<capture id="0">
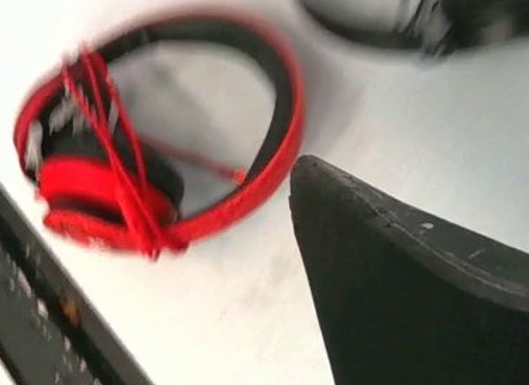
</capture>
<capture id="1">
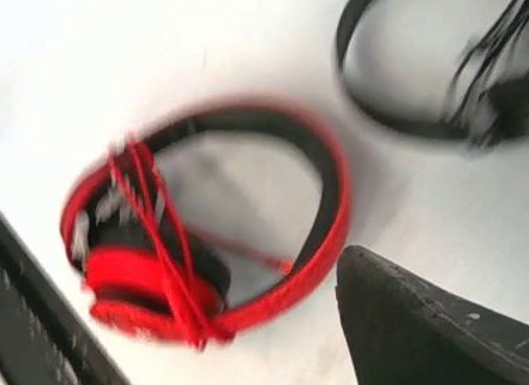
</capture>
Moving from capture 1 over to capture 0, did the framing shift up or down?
down
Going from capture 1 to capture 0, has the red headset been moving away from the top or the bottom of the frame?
the bottom
